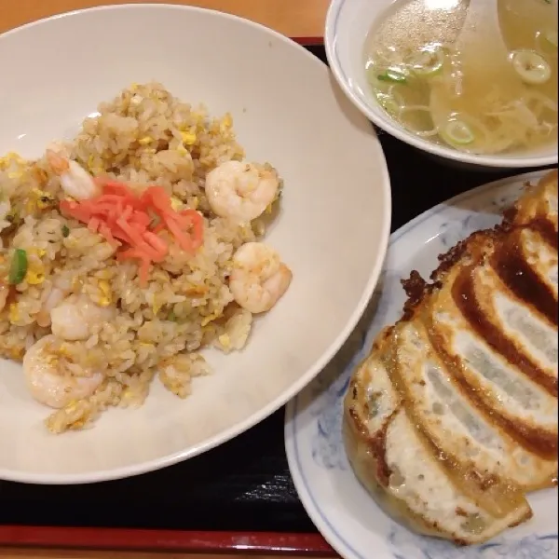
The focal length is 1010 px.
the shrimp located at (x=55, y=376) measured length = 3.6 cm
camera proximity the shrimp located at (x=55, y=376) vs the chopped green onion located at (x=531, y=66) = the chopped green onion
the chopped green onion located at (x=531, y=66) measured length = 1.8 cm
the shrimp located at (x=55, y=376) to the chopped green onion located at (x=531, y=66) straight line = 26.2 cm
